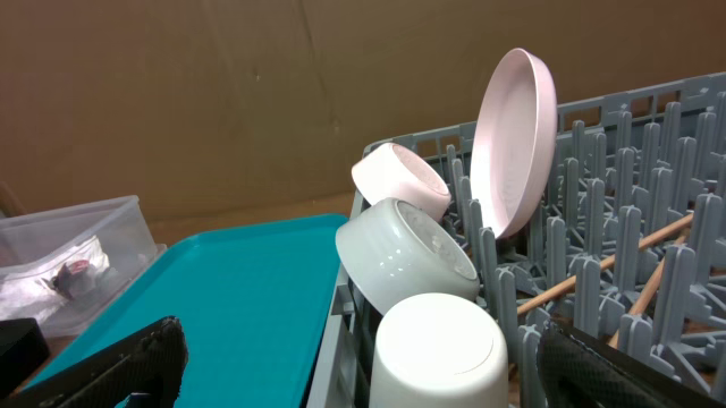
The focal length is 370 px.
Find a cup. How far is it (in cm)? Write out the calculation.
Position in the image: (439, 357)
Edge pixels: (374, 350), (506, 350)
Size in pixels = 506 - 374 = 132 px
Real size ~ 5.4 cm
Distance = focal length * real size / size in pixels = 370 * 5.4 / 132 = 15.1 cm
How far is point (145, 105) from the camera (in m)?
0.643
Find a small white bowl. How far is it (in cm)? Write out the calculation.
Position in the image: (394, 175)
Edge pixels: (353, 166), (448, 191)
Size in pixels = sqrt((448 - 353)**2 + (191 - 166)**2) = 98 px
Real size ~ 10.9 cm
Distance = focal length * real size / size in pixels = 370 * 10.9 / 98 = 41.2 cm
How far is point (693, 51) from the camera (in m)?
0.486
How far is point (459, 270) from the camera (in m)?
0.254
